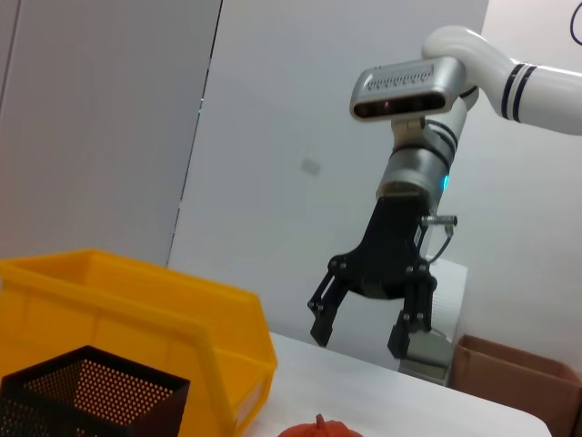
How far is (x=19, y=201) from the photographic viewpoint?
574 millimetres

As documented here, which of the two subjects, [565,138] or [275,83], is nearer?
[275,83]

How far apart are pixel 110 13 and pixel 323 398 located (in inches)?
20.01

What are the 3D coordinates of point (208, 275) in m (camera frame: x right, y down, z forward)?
(-0.126, 0.090, 0.918)

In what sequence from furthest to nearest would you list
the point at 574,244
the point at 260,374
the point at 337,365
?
1. the point at 574,244
2. the point at 337,365
3. the point at 260,374

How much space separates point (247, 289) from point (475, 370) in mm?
1932

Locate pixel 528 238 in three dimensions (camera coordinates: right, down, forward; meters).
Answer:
(1.246, 0.091, 2.854)

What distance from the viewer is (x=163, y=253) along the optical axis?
2.974 feet

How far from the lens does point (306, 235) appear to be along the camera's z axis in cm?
88.2

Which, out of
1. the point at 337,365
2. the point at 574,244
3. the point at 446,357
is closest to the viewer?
the point at 337,365

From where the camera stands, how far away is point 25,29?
1.738ft

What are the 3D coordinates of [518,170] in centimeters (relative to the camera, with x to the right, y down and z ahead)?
(118.6, -25.6, 283.1)

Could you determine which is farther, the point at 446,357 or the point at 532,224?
the point at 532,224

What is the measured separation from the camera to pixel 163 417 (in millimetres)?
296

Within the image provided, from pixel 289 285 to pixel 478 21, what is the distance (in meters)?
0.49

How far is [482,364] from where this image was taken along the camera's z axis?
2507 millimetres

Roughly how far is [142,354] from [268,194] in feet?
1.64

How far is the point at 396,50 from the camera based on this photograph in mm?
841

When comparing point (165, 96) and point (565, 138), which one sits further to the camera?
point (565, 138)

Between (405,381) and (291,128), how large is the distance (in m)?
0.41

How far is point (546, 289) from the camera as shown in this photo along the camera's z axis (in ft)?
9.35

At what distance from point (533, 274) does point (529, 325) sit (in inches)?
10.32

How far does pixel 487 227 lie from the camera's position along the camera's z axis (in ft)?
9.46
